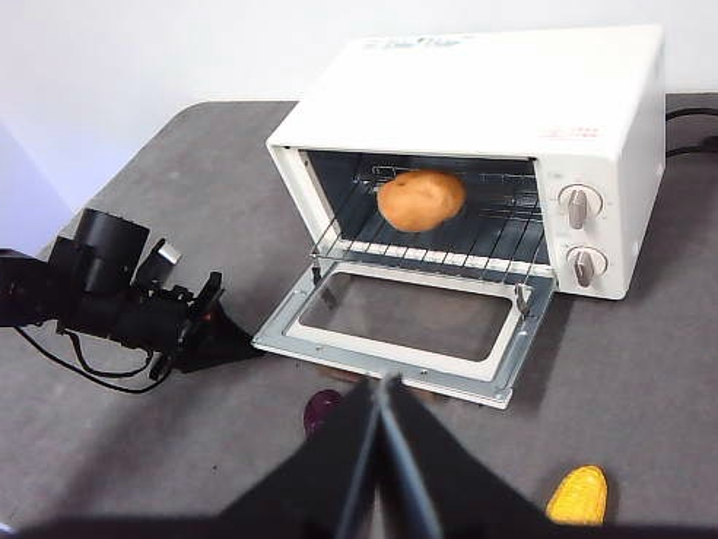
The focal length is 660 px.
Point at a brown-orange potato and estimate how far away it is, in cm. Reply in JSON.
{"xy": [421, 199], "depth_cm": 66.5}
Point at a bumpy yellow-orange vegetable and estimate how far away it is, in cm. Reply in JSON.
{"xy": [578, 495], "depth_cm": 51.0}
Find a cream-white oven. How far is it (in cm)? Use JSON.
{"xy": [491, 76], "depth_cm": 64.7}
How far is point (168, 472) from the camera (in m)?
0.676
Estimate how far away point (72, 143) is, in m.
1.496
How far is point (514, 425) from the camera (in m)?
0.610
